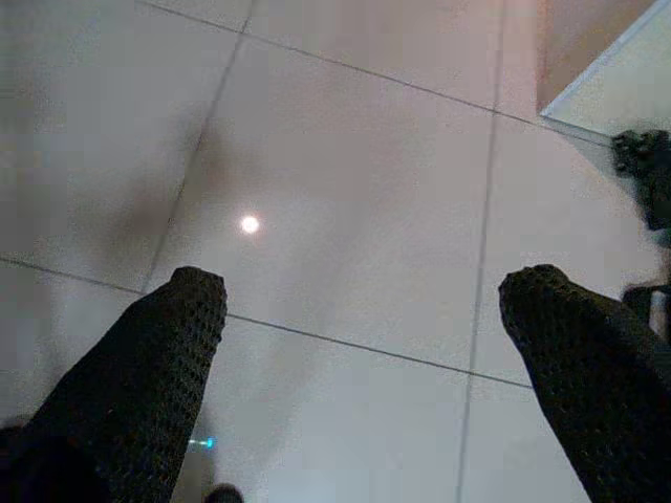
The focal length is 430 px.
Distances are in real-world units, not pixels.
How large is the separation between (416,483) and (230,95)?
27.64 inches

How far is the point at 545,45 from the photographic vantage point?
2.853 feet

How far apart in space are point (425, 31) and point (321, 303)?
1.957 ft

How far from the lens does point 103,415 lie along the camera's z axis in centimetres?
5.6

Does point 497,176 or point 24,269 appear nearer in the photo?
point 24,269

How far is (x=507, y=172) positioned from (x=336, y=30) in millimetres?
432

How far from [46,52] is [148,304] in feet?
3.056

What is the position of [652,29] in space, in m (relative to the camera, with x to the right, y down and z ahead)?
(0.475, -0.319, 0.622)

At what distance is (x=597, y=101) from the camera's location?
2.525 ft

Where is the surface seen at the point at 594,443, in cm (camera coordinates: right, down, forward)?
(4.3, 3.3, 6.9)

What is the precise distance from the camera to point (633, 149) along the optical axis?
793 mm

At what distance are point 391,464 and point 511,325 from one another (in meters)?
0.585

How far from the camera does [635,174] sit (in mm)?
796

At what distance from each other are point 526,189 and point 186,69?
2.179 feet

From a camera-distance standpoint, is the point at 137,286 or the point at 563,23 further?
the point at 563,23

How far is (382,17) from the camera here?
850 millimetres

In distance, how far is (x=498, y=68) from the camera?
33.41 inches

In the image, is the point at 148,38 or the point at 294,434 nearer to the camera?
the point at 294,434

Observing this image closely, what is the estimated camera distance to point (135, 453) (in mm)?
61

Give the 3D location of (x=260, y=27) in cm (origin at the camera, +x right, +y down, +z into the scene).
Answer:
(-14.1, -41.7, 80.5)

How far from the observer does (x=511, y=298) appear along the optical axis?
0.096 metres
